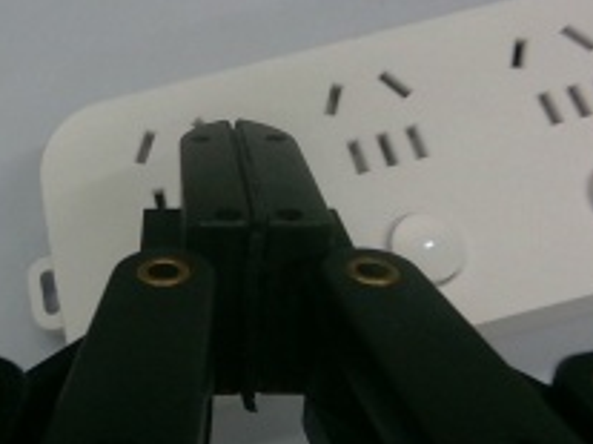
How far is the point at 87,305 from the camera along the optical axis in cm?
11.9

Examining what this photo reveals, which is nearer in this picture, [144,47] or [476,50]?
[476,50]

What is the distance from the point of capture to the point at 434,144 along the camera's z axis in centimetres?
13.6

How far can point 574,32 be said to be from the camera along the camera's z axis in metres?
0.147

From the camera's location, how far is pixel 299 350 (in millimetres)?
86

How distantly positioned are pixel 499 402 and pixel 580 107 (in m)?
0.099

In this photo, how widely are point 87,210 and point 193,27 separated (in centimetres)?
7.8

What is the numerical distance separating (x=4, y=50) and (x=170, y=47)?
5.1 cm

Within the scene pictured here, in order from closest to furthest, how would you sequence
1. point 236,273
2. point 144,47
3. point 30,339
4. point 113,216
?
point 236,273
point 113,216
point 30,339
point 144,47

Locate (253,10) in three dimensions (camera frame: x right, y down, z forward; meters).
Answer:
(-0.013, -0.063, 0.182)

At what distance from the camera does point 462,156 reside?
13.5cm

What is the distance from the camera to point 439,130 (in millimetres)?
137

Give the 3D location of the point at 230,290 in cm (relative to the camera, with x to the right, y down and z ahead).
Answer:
(-0.9, 0.9, 8.2)

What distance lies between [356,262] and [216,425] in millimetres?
79

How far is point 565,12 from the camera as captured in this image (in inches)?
5.86

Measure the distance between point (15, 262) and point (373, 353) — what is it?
118mm

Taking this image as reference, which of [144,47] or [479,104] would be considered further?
[144,47]

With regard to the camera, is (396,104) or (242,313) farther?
(396,104)

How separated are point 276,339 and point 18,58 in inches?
5.26

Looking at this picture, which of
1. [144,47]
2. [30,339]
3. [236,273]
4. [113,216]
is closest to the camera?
[236,273]

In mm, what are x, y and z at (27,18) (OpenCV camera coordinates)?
(-82, -63, 177)

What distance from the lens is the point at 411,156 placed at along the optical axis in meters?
0.134

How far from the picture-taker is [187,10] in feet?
0.593
